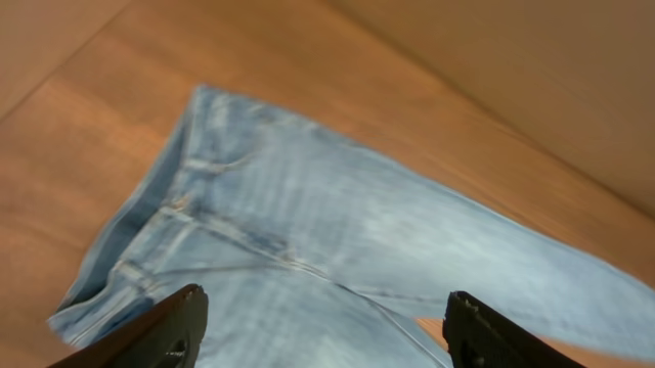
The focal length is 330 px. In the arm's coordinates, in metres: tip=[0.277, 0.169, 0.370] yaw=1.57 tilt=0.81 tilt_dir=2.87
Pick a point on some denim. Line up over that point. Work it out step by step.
Denim: at (329, 245)
Where the gripper would land: (248, 294)
Gap right in the picture ≈ 0.110 m
Gap up in the picture ≈ 0.069 m
Picture right, in the arm's axes = (cos(yaw), sin(yaw)) = (cos(1.57), sin(1.57)) = (0.001, 1.000)
Picture up, in the arm's axes = (-sin(yaw), cos(yaw)) = (-1.000, 0.001)
Move = gap right · picture right + gap up · picture up = 0.110 · (0.001, 1.000) + 0.069 · (-1.000, 0.001) = (-0.069, 0.110) m
New position = tip + move = (0.277, 0.169) + (-0.069, 0.110) = (0.208, 0.279) m
Length of the move = √((-0.069)² + 0.110²) = 0.130 m
Lined up before the move (within 0.02 m)? 0.130 ≥ 0.02, so no
